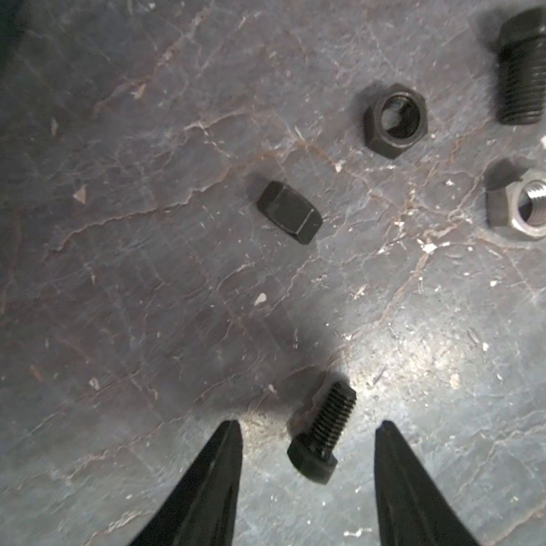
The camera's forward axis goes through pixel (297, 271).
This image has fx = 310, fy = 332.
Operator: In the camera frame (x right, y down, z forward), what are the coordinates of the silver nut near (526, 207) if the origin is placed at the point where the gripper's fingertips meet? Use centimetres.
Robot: 9.3, -7.3, 3.4
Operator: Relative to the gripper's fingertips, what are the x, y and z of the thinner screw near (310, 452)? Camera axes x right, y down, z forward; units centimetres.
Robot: 0.3, 1.3, 1.8
